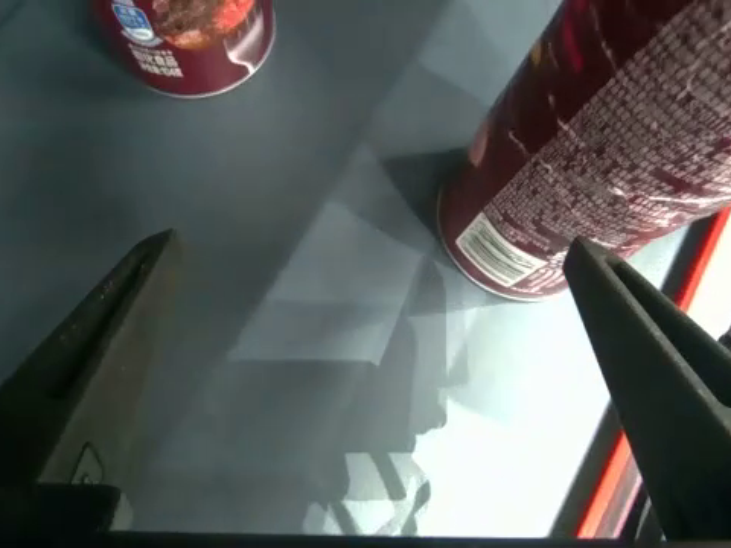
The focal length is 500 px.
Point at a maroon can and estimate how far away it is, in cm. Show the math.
Position in the image: (192, 43)
Edges: (119, 48), (270, 48)
Span in pixels = 270 - 119 = 151 px
Actual span ≈ 5.6 cm
Depth = focal length * actual span / span in pixels = 500 * 5.6 / 151 = 18.5 cm
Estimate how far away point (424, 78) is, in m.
0.21
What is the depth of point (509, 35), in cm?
21.7
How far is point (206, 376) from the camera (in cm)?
17.9
